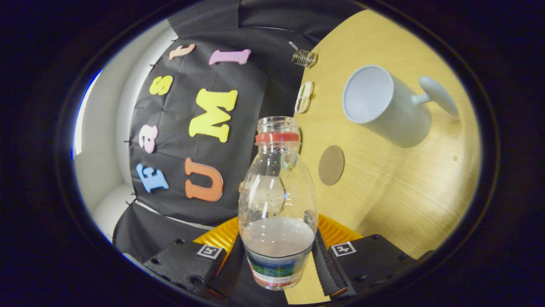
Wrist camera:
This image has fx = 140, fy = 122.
Q: Guess how far the small round brown coaster near <331, 165> is from the lens. Answer in centimetres.
A: 33.9 cm, roughly.
Q: In this picture, how far from the camera is the black cloth backdrop near <178, 127>? Answer in centimetres.
A: Its depth is about 73.5 cm.
Q: Is the point at <340, 130> more distant from the camera than 80 cm? Answer yes or no.
A: No
Q: The point at <175, 128> is how far from the camera? Answer in centimetres.
A: About 73.5 cm.
Q: The point at <337, 148> — depth? Answer in centimetres.
A: Looks like 32.8 cm.
Q: How far back from the lens is the point at <331, 183>? Answer in centimetres.
A: Close to 31.8 cm.
Q: Estimate how far from the lens the point at <379, 176> is. Answer in centimetres.
A: Its depth is about 18.6 cm.
